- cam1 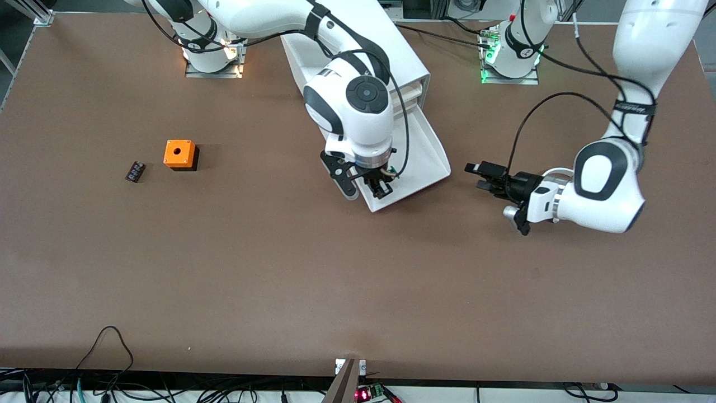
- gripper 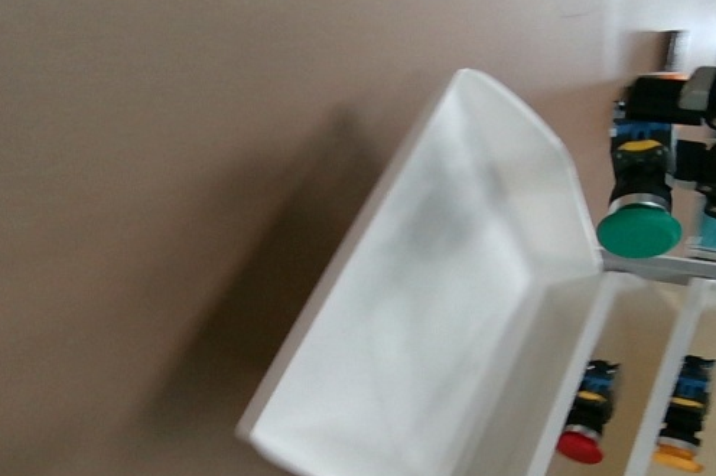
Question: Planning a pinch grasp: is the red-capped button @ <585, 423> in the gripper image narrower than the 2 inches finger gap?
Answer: yep

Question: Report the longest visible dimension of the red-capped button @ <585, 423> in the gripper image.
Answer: 3.2 inches

